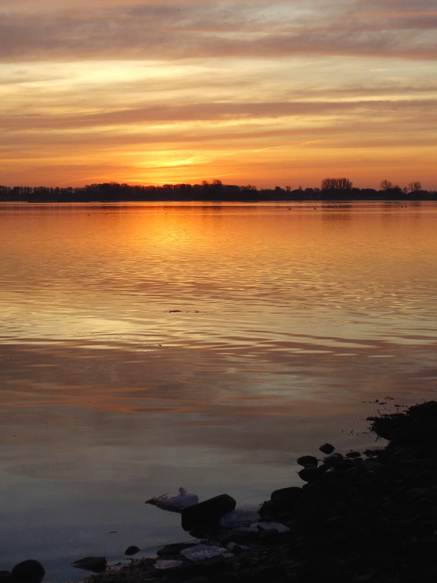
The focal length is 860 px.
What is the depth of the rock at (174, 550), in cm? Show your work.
Opposite edges: (156, 555), (197, 544)
Actual size ~ 40.6 cm
Size in pixels = sqrt((197 - 156)**2 + (555 - 544)**2) = 42 px
Depth = focal length * actual size / size in pixels = 860 * 40.6 / 42 = 831.3 cm
